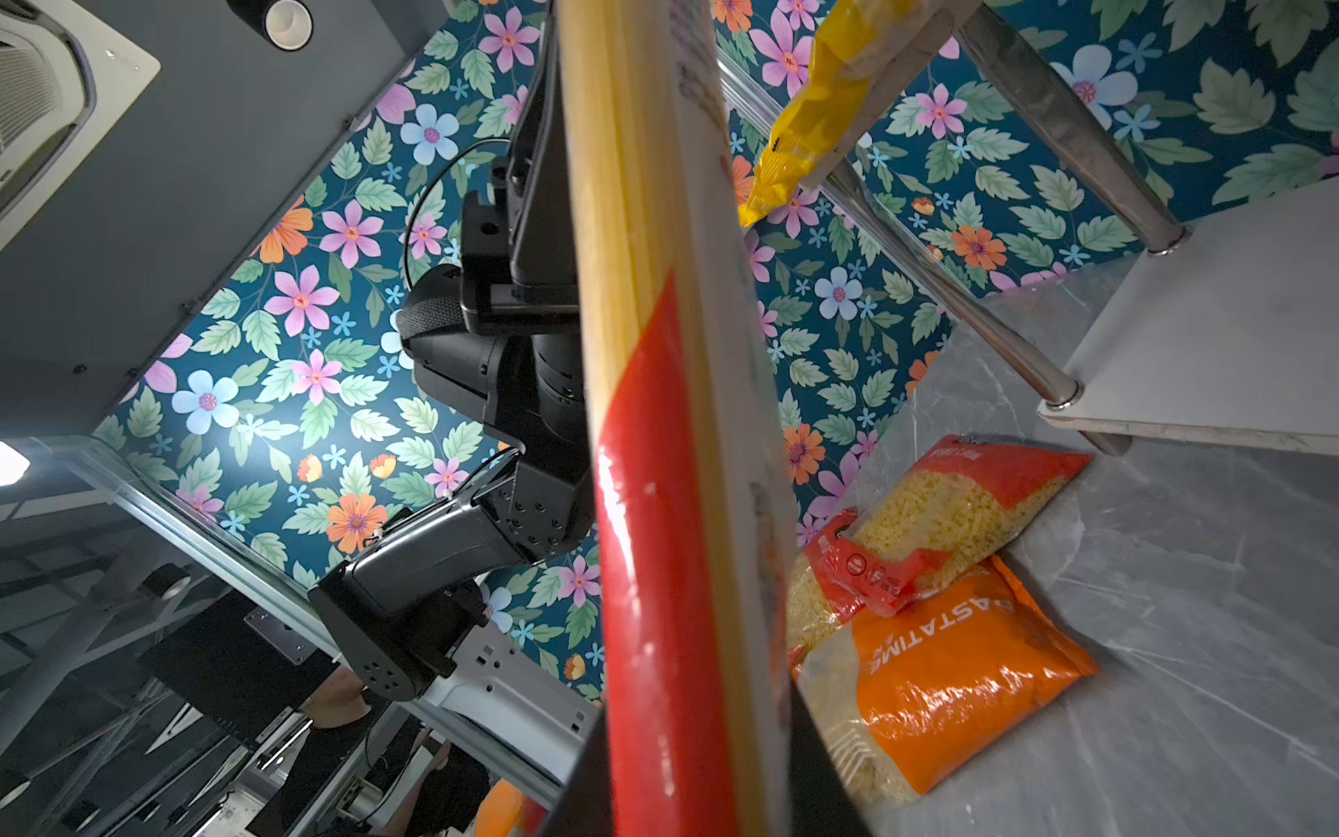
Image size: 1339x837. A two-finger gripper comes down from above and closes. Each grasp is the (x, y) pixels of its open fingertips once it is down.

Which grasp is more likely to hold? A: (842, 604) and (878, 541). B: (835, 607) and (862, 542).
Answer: A

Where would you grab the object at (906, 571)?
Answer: [[861, 627], [898, 550]]

